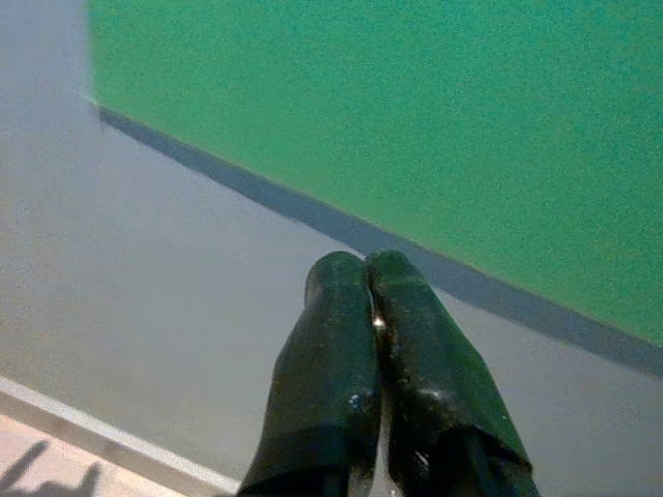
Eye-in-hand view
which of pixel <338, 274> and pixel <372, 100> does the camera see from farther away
pixel <372, 100>
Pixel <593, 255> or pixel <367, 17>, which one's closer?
pixel <367, 17>
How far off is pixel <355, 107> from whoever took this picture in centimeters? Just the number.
25.7
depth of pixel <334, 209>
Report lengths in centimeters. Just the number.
30.5
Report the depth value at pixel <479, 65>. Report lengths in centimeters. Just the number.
22.8
